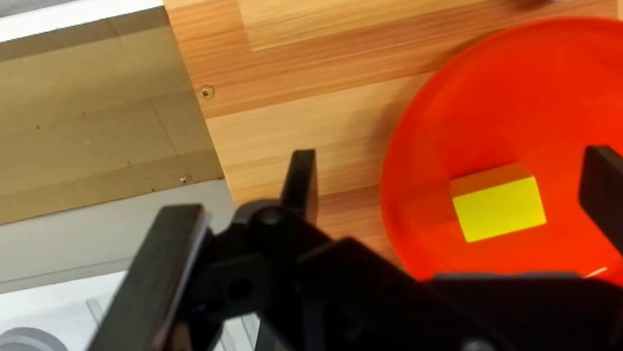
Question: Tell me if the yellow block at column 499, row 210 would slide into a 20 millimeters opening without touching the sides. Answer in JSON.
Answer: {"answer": false}

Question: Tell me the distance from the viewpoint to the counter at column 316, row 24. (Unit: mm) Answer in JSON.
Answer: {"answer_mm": 251}

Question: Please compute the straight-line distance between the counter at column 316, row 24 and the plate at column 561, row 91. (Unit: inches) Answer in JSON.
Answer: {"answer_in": 5.3}

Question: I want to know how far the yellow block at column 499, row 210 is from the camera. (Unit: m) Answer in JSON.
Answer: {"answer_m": 0.245}

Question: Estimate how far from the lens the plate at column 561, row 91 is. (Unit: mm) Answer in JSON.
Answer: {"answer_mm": 263}

